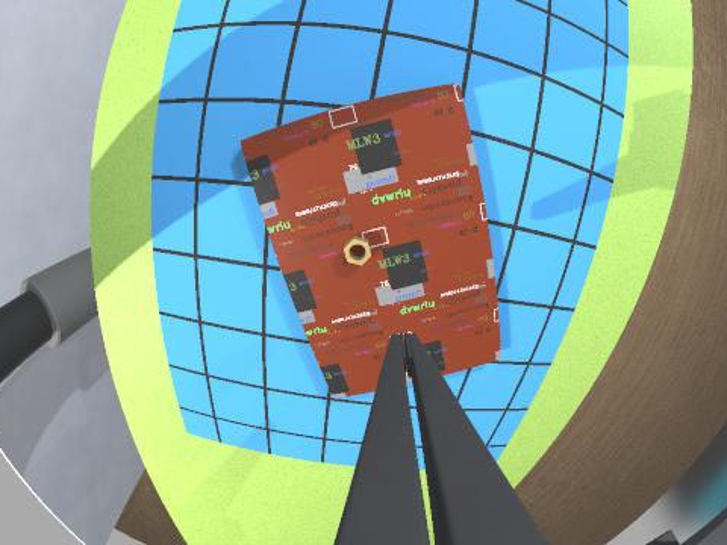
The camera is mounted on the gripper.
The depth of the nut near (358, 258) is 8.2 in.
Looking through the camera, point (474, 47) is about 6.7 in away.
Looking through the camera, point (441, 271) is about 8.5 in away.
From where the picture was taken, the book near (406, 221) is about 8.0 in away.
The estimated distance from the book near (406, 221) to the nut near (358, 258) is 1.6 in.
